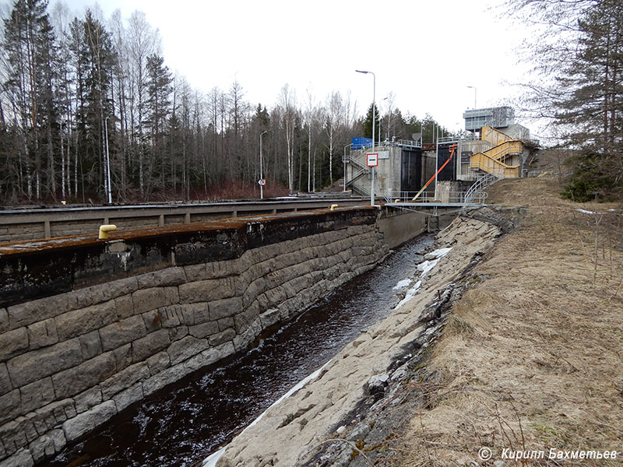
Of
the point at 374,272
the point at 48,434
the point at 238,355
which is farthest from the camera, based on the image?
the point at 374,272

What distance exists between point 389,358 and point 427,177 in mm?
38008

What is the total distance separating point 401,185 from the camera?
37125 millimetres

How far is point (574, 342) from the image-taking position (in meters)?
3.85

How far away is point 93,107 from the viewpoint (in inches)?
1233

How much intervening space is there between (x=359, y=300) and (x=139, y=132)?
94.5 ft

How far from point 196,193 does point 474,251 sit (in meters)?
32.5

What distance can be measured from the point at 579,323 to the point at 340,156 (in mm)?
50818

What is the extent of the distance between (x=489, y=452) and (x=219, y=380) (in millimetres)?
6332

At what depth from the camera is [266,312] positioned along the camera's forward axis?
10.3 m

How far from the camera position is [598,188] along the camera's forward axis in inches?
631

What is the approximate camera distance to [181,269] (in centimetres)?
819

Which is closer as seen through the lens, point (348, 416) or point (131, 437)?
point (348, 416)

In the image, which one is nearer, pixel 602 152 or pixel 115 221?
pixel 602 152

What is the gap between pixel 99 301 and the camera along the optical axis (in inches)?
257

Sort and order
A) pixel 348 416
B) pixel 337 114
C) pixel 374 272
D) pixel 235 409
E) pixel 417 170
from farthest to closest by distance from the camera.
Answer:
pixel 337 114 > pixel 417 170 > pixel 374 272 > pixel 235 409 > pixel 348 416

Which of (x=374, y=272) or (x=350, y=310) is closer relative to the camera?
(x=350, y=310)

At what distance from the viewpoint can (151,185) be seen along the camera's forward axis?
33.3 m

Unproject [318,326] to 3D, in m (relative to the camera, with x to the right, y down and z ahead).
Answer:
(0.22, 2.73, 10.35)

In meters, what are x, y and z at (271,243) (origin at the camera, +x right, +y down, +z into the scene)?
(-1.32, 0.32, 11.62)

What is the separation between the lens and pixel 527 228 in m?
11.7

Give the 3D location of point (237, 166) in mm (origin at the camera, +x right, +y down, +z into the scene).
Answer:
(-9337, -8359, 44312)

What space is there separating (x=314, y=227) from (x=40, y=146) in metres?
25.4
